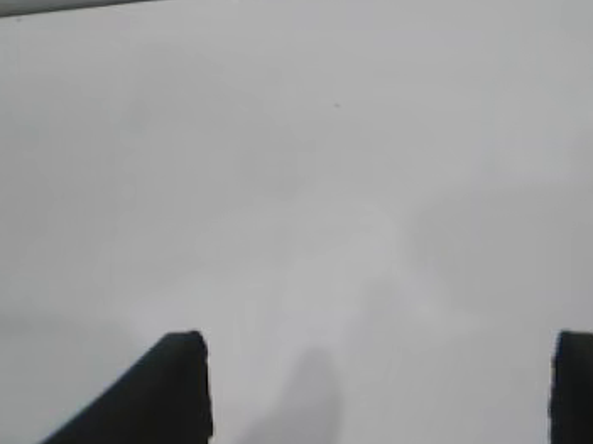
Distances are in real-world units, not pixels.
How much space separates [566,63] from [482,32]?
3.2cm

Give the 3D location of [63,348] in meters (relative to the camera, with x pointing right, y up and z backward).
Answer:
(-0.062, -0.034, -0.246)

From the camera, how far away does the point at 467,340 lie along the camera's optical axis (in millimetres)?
264

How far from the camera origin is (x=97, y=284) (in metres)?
0.252

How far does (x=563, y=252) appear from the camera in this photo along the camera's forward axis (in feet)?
0.909

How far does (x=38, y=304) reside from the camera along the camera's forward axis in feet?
0.813

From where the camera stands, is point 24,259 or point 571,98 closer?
point 24,259

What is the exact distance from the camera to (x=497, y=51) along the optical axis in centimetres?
29.5

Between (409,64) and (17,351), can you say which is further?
(409,64)

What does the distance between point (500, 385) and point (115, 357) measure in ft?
0.368

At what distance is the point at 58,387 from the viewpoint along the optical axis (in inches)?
9.55

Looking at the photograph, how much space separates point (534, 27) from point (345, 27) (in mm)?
69

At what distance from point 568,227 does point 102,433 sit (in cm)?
21.7

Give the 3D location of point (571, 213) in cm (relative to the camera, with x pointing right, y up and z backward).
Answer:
(9.1, 0.3, -28.2)

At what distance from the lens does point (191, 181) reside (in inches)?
10.42

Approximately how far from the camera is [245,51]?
0.280 meters

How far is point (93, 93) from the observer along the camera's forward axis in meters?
0.268

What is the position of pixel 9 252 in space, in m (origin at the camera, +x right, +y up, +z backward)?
(-0.078, -0.008, -0.251)

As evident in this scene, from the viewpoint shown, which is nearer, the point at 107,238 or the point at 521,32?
the point at 107,238

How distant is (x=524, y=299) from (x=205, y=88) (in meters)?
0.120

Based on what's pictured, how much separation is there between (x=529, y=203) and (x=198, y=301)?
0.111 metres
